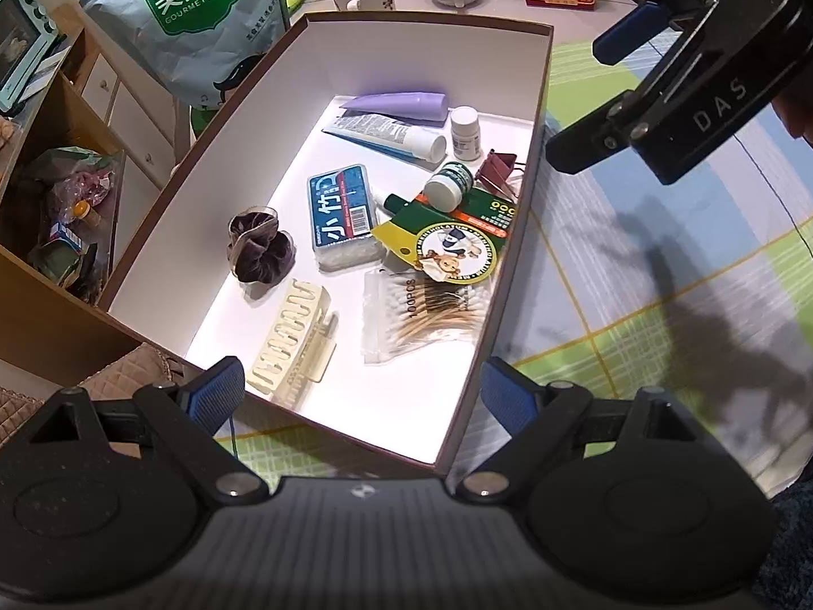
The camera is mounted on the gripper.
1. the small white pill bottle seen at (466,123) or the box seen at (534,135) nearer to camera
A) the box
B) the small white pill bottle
A)
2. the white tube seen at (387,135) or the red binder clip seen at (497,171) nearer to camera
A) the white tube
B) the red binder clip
B)
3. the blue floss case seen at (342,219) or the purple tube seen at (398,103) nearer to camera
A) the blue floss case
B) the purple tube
A)
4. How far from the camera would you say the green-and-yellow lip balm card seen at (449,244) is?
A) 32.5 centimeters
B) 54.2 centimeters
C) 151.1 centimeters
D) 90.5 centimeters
A)
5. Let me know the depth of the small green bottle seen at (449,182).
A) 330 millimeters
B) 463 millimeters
A)
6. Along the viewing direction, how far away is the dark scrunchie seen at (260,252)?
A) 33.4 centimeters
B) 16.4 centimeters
A)
